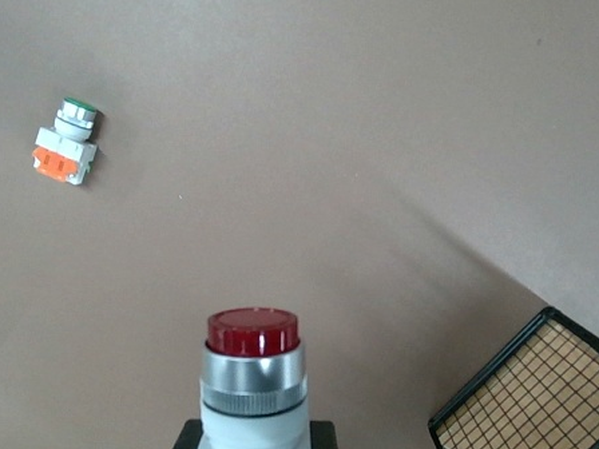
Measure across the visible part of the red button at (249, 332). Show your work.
Real span ≈ 2.3 cm
Opposite edges: (209, 332), (297, 332)
Span in pixels = 297 - 209 = 88 px
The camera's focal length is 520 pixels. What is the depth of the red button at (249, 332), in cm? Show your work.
Distance = focal length × real span / span in pixels = 520 × 2.3 / 88 = 13.6 cm
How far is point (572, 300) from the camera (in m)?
0.456
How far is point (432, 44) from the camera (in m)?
0.405
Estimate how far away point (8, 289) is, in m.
0.467
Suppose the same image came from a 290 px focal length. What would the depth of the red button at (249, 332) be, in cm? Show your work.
Distance = focal length × real span / span in pixels = 290 × 2.3 / 88 = 7.6 cm
